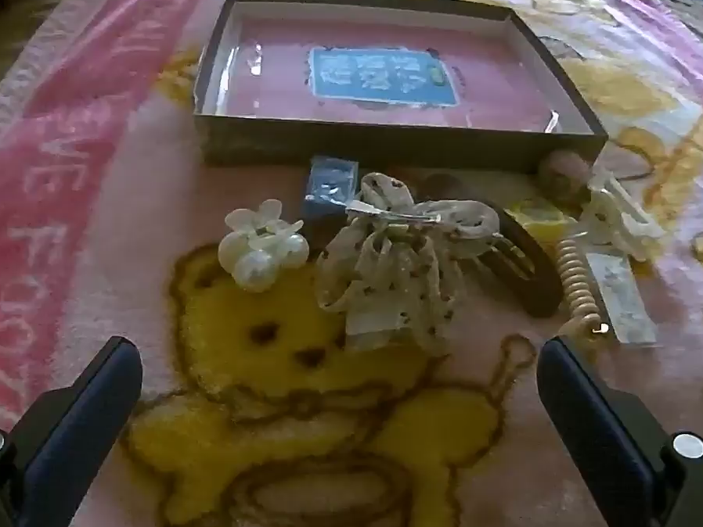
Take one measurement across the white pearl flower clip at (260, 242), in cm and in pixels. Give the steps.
True size ≈ 4.2 cm
Edge pixels: (223, 267), (290, 223)
Size in the image = √((290 - 223)² + (267 - 223)²) = 80 px
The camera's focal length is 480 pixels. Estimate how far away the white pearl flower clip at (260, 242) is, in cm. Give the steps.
Distance from the camera = focal length · true size / size in the image = 480 · 4.2 / 80 = 25.2 cm
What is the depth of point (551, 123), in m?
0.38
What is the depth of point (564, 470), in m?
0.20
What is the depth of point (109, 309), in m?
0.23
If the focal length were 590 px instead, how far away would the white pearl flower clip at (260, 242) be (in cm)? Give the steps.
Distance from the camera = focal length · true size / size in the image = 590 · 4.2 / 80 = 31.0 cm
